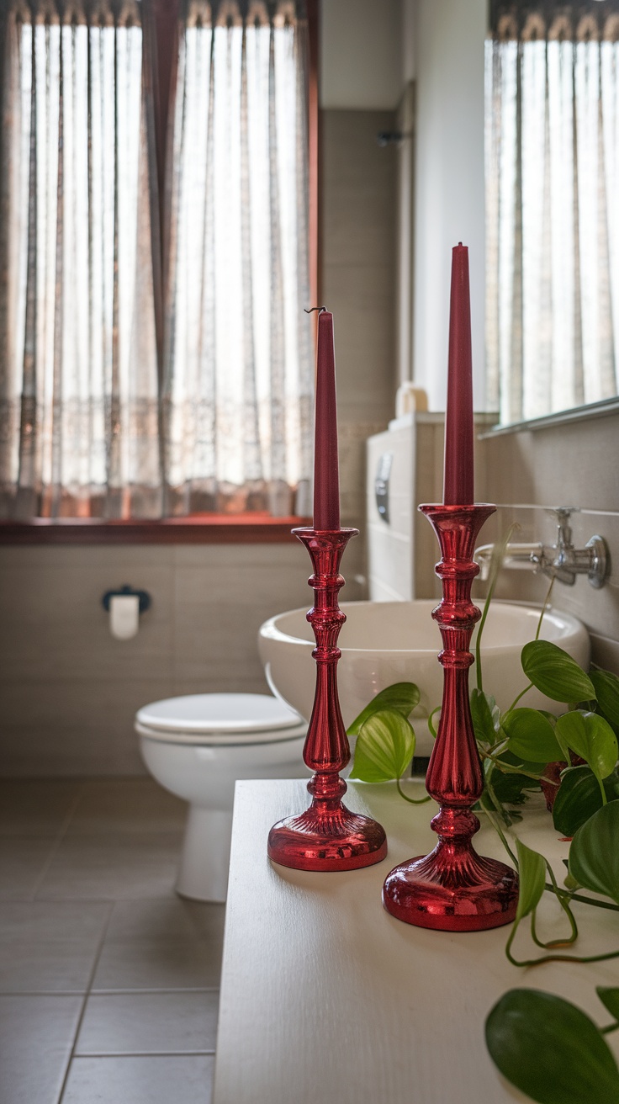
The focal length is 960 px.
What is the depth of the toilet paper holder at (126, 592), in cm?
302.0
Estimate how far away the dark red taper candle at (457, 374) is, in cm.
60.0
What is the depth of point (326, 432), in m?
0.709
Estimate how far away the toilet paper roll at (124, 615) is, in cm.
293.0
